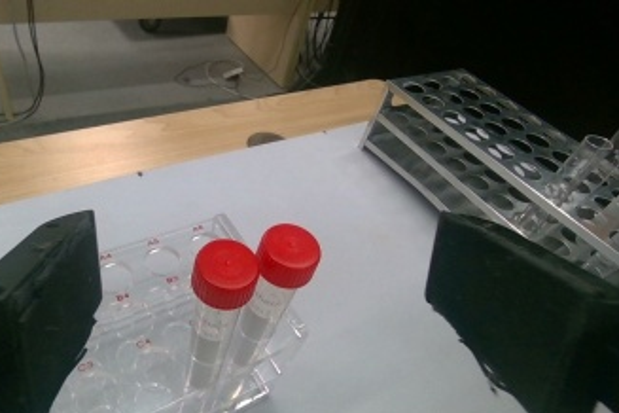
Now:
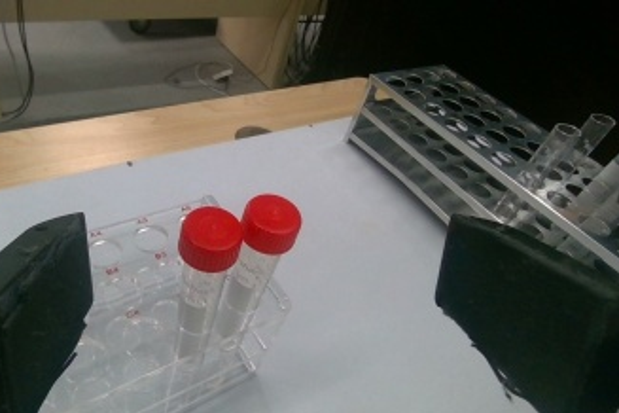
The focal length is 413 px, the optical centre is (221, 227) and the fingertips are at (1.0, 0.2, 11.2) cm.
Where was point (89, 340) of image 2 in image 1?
[99, 370]
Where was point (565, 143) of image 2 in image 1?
[595, 153]
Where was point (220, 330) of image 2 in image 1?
[234, 358]
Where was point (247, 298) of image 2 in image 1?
[262, 327]
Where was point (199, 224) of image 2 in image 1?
[213, 259]
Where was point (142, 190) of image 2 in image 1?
[153, 203]
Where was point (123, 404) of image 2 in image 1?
out of view
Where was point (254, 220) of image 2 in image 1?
[271, 253]
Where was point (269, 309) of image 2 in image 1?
[285, 337]
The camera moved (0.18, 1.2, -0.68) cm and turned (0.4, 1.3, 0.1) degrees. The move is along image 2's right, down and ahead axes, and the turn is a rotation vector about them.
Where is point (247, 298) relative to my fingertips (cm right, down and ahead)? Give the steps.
Same point in image 1: (262, 327)
Lens distortion: small
Without the rotation = (262, 327) rotated by (-0.4, -1.3, -0.1) degrees = (253, 330)
Disparity in y = 330 − 298 = 32 px
Pixels from centre = 330 − 227 = 103 px
Depth = (focal length × move down − pixels from centre × move ahead) / disparity = (413 × 1.2 − 103 × (-0.68)) / 32 = (495.6 − (-70.04)) / 32 = 565.64 / 32 = 17.7 cm
Right of the camera = (x − centre x) × depth / focal length = (247 − 221) × 17.7 / 413 = 1.1 cm
Down from the camera = (y − centre y) × depth / focal length = (298 − 227) × 17.7 / 413 = 3.0 cm
Offset = (right, down, depth) − fingertips = (1.1, 3.0, 17.7) − (1.0, 0.2, 11.2) = (0.1, 2.8, 6.5) cm
Is that point where the fingertips would close? no
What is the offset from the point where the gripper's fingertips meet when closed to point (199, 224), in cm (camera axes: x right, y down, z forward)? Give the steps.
Same point in image 1: (213, 259)
Lens distortion: small
Without the rotation = (213, 259) rotated by (-0.4, -1.3, -0.1) degrees = (204, 262)
Disparity in y = 262 − 224 = 38 px
Pixels from centre = 262 − 227 = 35 px
Depth = (focal length × move down − pixels from centre × move ahead) / disparity = (413 × 1.2 − 35 × (-0.68)) / 38 = (495.6 − (-23.8)) / 38 = 519.4 / 38 = 13.7 cm
Right of the camera = (x − centre x) × depth / focal length = (199 − 221) × 13.7 / 413 = -0.7 cm
Down from the camera = (y − centre y) × depth / focal length = (224 − 227) × 13.7 / 413 = -0.1 cm
Offset = (right, down, depth) − fingertips = (-0.7, -0.1, 13.7) − (1.0, 0.2, 11.2) = (-1.7, -0.3, 2.5) cm
Is that point where the fingertips would close? no
